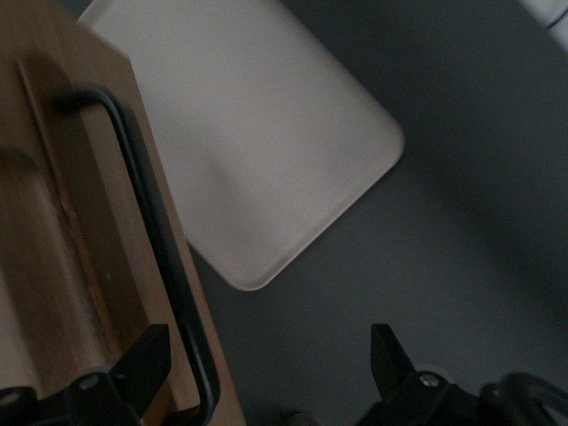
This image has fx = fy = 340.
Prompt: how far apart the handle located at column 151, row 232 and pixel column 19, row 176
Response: About 5.7 centimeters.

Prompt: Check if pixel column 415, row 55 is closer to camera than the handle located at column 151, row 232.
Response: No.

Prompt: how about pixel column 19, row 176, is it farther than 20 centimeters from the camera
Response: No.

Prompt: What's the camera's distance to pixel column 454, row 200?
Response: About 40.5 centimeters.

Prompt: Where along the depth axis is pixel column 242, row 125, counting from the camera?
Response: About 41.5 centimeters.

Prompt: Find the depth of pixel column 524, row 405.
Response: About 8.4 centimeters.

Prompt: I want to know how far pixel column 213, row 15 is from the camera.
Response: About 40.5 centimeters.

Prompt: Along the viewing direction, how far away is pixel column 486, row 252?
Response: About 40.7 centimeters.

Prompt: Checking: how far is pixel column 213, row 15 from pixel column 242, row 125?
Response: About 13.5 centimeters.

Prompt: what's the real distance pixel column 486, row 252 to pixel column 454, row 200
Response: About 7.4 centimeters.

